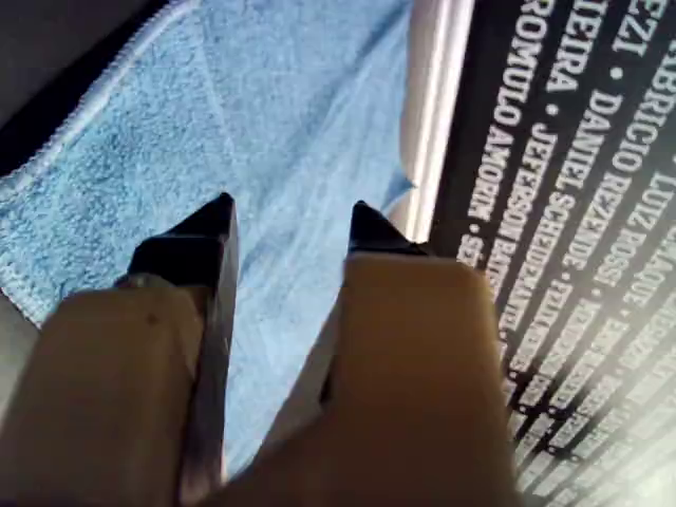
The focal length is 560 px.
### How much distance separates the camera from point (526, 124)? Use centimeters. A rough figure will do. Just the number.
60

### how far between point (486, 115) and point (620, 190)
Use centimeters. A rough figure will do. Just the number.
17

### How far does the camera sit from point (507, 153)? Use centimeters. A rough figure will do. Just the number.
64

